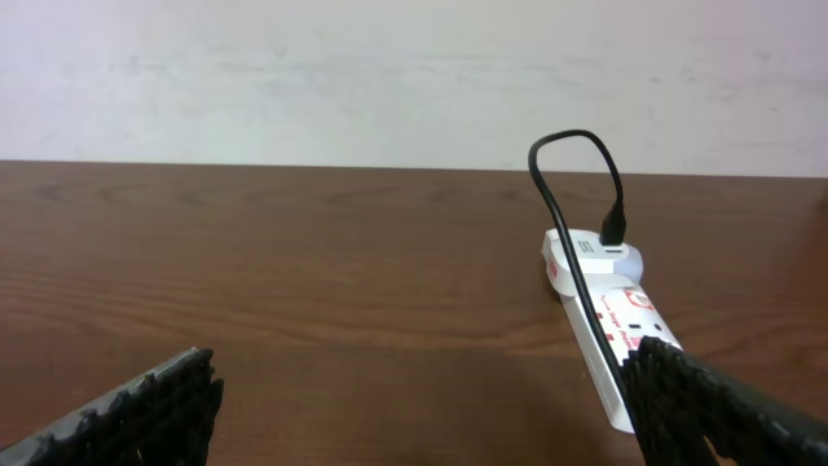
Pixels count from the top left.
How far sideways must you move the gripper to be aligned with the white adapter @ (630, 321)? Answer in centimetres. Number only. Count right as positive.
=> 16.0
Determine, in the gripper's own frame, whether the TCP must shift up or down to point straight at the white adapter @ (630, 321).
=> down
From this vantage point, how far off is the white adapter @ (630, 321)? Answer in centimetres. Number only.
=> 30.6
